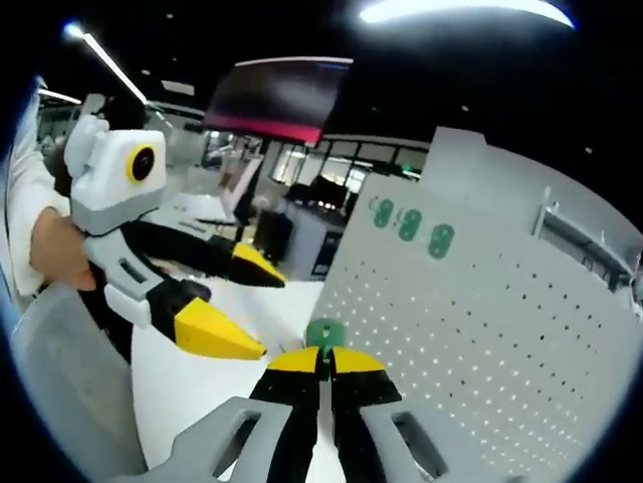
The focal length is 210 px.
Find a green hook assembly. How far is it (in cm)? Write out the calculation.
Pixel: (325, 333)
Edges: (305, 336), (346, 336)
Size in the image = 346 − 305 = 41 px
True size ≈ 2.5 cm
Distance = focal length × true size / size in the image = 210 × 2.5 / 41 = 12.8 cm
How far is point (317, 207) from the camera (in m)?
2.96
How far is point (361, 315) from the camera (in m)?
0.33
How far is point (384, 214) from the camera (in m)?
0.31
